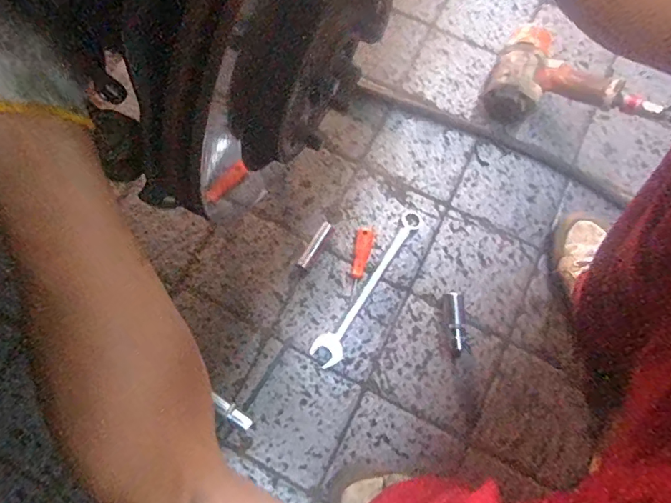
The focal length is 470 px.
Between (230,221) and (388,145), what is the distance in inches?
11.48

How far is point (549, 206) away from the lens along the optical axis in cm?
78.2

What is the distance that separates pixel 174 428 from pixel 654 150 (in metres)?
0.861

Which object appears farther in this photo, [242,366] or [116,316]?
[242,366]

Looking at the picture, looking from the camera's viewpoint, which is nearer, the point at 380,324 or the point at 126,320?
the point at 126,320

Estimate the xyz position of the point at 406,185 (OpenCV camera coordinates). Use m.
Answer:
(0.114, -0.107, 0.773)

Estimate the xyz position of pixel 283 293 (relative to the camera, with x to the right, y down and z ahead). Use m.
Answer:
(-0.078, 0.063, 0.707)

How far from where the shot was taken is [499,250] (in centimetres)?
75.6

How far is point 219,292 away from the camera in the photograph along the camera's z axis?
2.308ft

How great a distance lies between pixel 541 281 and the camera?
0.747m

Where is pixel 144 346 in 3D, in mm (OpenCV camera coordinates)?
(-116, 58, 281)

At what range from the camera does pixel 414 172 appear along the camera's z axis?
0.781 metres

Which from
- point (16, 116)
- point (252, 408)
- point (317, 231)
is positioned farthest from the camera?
point (317, 231)

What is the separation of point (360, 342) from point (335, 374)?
0.188 feet

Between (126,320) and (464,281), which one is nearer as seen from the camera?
(126,320)

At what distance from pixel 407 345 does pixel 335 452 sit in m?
0.178

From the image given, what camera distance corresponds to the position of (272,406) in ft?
2.183

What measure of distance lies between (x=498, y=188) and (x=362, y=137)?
0.234m

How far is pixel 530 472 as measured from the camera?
666mm

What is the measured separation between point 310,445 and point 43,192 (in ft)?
1.673

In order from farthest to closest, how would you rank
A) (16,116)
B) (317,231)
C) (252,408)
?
(317,231)
(252,408)
(16,116)

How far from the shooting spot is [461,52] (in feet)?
2.842

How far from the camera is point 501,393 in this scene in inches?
27.46
